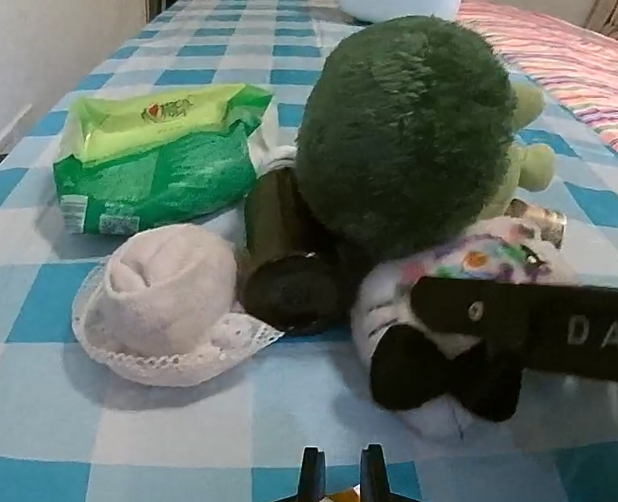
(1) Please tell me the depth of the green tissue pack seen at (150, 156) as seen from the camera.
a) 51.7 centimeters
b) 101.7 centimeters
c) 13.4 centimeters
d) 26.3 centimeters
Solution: d
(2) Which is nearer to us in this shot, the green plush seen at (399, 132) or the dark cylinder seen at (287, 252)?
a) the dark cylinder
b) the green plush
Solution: b
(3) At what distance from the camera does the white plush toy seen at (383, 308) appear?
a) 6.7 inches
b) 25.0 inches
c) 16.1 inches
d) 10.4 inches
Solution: a
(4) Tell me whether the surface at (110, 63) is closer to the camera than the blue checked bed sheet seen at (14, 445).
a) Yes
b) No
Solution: b
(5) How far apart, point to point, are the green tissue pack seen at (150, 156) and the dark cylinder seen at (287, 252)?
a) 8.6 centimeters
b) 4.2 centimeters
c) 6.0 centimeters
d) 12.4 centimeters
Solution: d
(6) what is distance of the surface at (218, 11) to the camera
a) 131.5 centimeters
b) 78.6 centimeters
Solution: b
